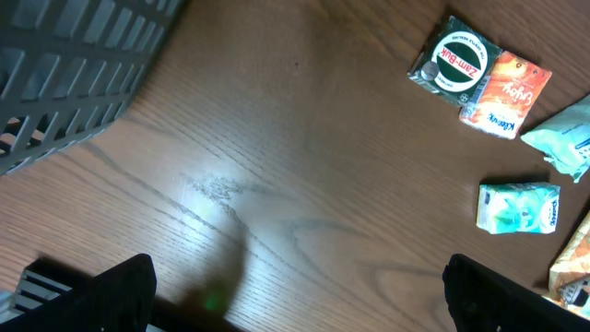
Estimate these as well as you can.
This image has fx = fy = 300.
- the surface at (56,255) camera range (millimetres): 344
- distance camera to the surface at (552,97) (millimetres): 322
- camera-to-surface at (569,122) distance (millimetres): 309
- the surface at (159,211) z-depth (millimetres): 336
- the surface at (242,118) depth (from camera) (millimetres): 316
- the surface at (497,100) depth (millimetres): 291
